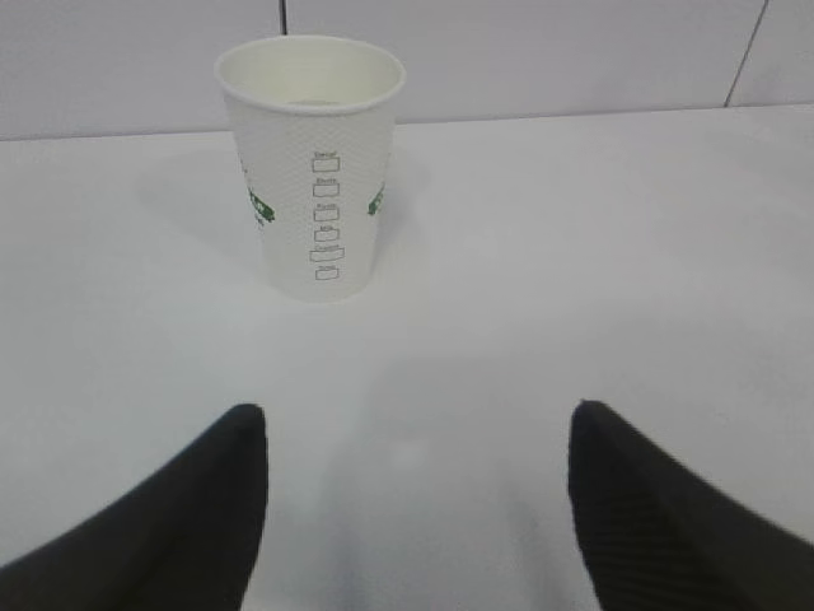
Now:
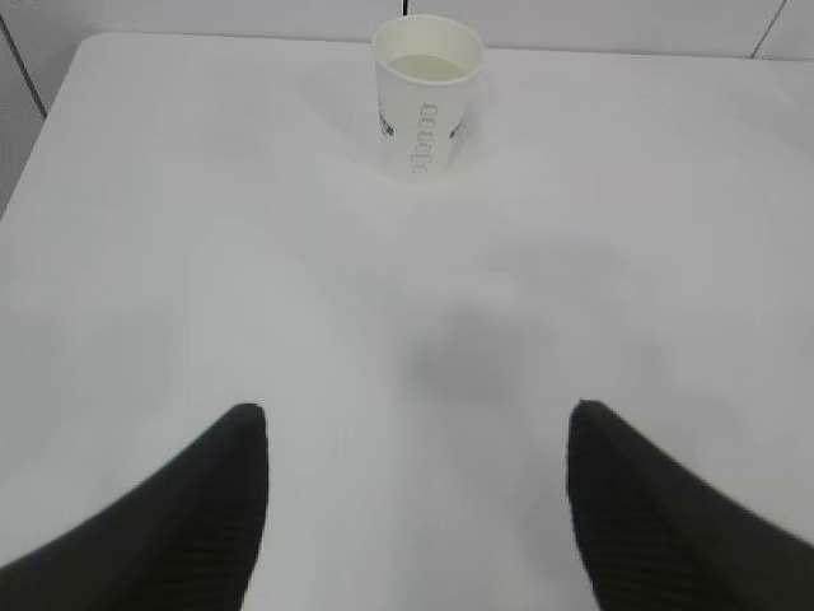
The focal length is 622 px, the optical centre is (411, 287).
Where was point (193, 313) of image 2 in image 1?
out of view
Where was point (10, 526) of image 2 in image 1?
out of view
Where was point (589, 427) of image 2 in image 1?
on the gripper
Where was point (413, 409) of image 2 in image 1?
out of view
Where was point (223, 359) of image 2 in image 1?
out of view
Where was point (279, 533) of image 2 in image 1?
out of view
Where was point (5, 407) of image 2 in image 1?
out of view
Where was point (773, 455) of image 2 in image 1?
out of view
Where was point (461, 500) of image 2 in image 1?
out of view
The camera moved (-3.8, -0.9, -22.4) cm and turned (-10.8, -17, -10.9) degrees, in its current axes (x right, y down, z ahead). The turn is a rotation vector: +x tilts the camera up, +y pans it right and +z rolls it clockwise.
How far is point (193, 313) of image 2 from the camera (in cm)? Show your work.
Same point in image 1: out of view, so can't triangulate
Depth by eye ≈ 36.3 cm
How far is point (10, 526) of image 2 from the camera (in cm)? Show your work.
Same point in image 1: out of view, so can't triangulate
Depth by eye ≈ 28.5 cm
